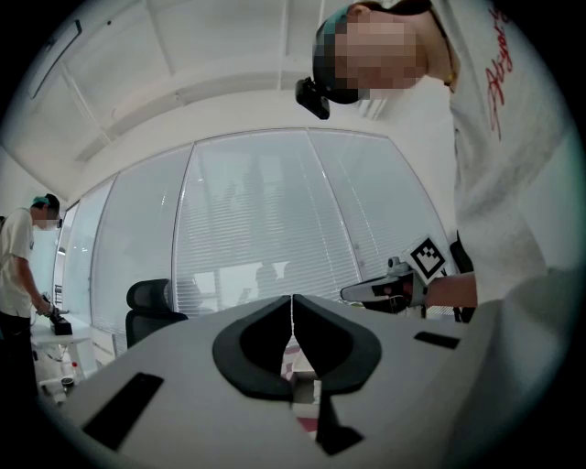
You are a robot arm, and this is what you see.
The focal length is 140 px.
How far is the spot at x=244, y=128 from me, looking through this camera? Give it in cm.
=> 112.1
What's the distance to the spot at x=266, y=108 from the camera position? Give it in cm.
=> 128.9
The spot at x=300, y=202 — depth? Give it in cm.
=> 90.2
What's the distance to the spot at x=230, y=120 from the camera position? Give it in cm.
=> 117.0
